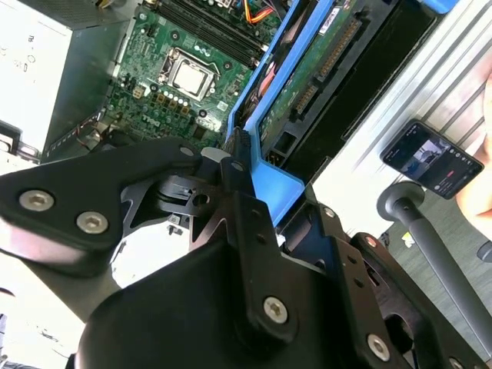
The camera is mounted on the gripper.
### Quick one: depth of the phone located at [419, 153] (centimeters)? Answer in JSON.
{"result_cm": 47.0}

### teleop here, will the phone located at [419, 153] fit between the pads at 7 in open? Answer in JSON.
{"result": true}

